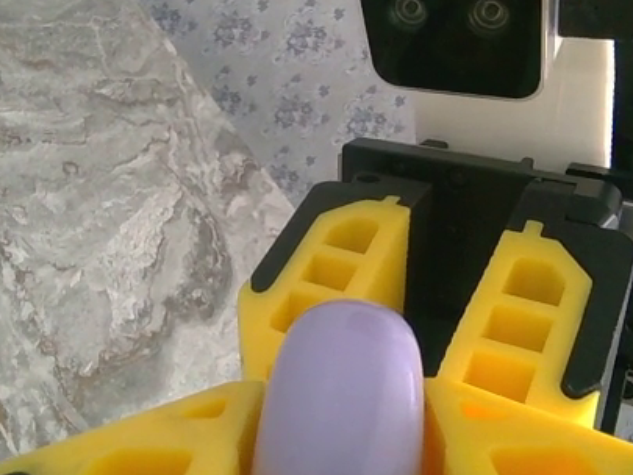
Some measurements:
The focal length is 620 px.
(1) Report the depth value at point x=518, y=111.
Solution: Maybe 152 millimeters.
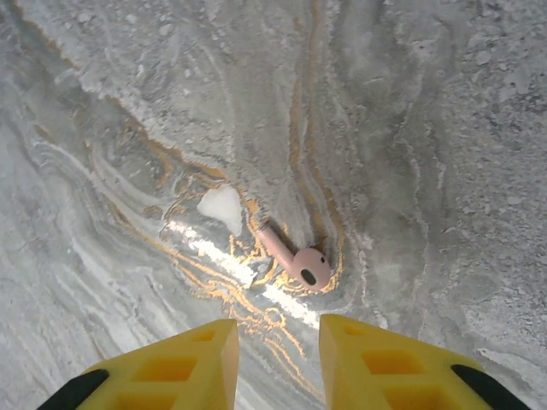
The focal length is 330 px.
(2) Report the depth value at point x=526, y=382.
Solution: Maybe 118 millimeters.
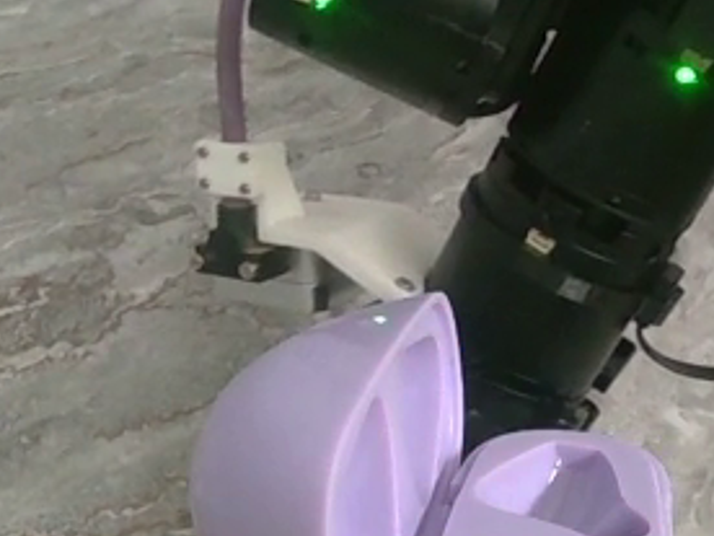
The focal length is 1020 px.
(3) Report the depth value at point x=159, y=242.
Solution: Maybe 446 millimeters.
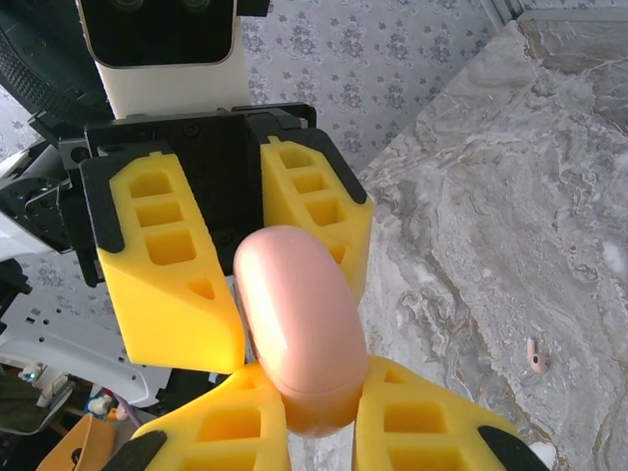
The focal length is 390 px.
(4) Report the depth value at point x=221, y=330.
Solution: Maybe 84 millimeters.
